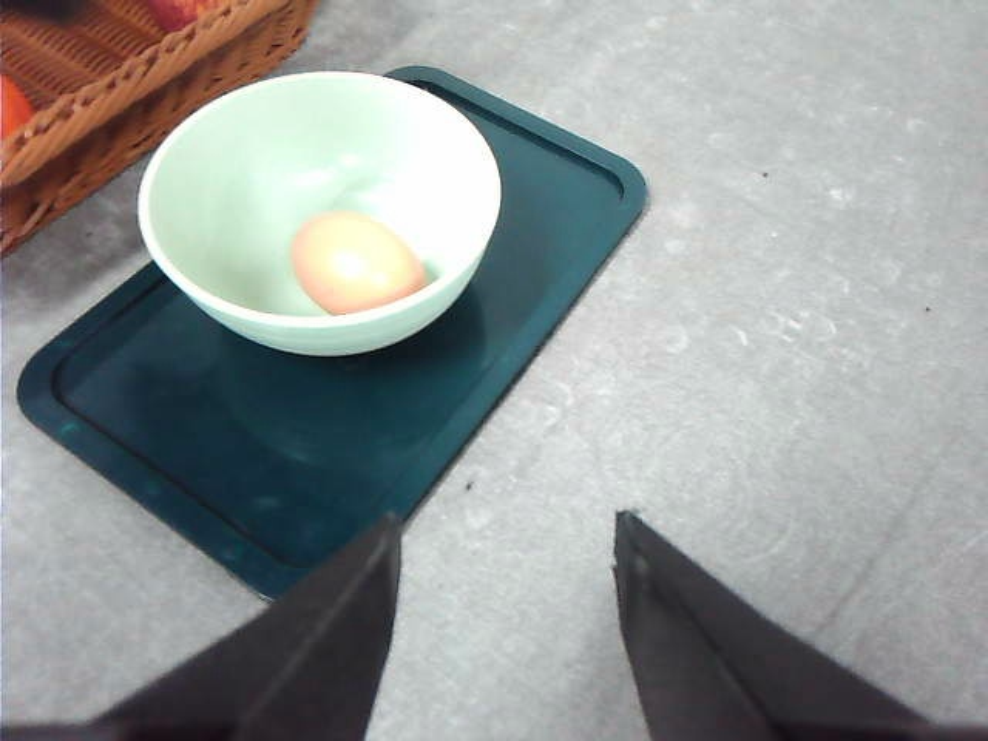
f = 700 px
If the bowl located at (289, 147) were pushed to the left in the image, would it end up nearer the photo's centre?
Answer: no
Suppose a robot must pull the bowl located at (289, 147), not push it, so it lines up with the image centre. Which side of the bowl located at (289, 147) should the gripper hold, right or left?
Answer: right
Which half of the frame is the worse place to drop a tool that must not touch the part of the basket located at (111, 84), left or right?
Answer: left
